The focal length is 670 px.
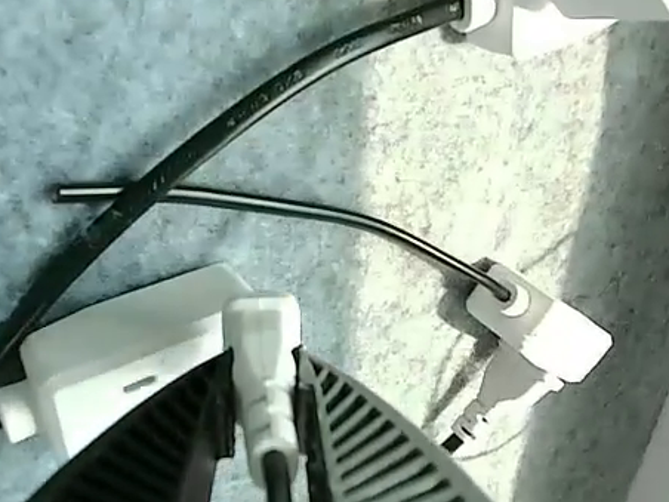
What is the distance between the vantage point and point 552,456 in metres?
0.33

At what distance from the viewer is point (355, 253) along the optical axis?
0.18m

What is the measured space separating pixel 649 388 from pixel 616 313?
0.09 m

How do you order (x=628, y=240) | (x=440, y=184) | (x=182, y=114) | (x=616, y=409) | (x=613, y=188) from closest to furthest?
(x=182, y=114) → (x=440, y=184) → (x=613, y=188) → (x=628, y=240) → (x=616, y=409)

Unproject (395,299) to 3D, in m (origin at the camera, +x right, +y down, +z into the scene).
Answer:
(0.018, 0.015, 0.201)

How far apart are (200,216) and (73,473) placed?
6.7 centimetres

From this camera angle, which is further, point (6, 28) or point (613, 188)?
point (613, 188)

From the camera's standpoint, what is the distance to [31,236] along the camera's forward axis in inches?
4.89

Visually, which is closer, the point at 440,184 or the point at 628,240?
the point at 440,184

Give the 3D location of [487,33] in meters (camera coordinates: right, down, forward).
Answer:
(0.035, -0.049, 0.158)

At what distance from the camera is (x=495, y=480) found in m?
0.31

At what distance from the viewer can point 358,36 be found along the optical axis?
0.14 meters

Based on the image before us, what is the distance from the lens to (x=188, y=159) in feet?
0.42

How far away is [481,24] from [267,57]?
51 millimetres

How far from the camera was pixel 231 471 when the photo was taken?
7.47 inches

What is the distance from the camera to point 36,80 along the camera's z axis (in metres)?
0.11

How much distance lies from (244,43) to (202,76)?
0.035 feet

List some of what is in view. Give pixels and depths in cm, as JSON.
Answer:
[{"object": "socket", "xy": [122, 360], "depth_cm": 13.0}, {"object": "white two-prong plug", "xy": [261, 354], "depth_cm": 12.2}]
